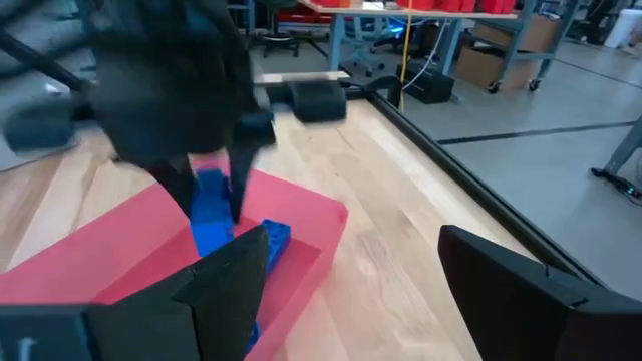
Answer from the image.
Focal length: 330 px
Question: Pushing the pink tray at pixel x=132, y=247 from its left side in the image, would it travel toward the edge or the middle of the photo?
Answer: The middle.

Question: Which side border of the image, left or right, has more space between it and the blue block at pixel x=211, y=217?
Answer: Right.

